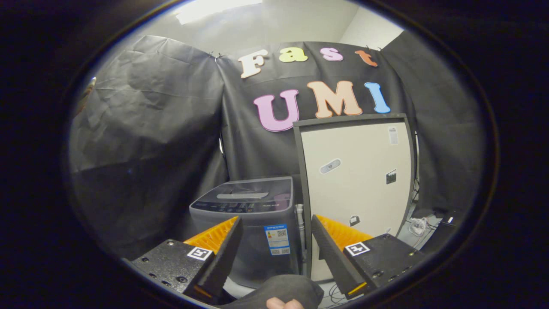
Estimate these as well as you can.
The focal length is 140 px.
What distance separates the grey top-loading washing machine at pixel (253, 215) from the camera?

around 35.7 cm

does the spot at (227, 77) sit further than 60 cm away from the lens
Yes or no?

yes

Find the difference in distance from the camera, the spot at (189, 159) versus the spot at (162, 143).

around 16.3 cm

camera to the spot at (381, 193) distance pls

around 31.2 cm

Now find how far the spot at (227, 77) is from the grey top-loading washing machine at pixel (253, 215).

around 110.0 cm

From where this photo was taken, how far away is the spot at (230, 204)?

around 42.9 cm

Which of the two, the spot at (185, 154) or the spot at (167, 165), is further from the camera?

the spot at (185, 154)

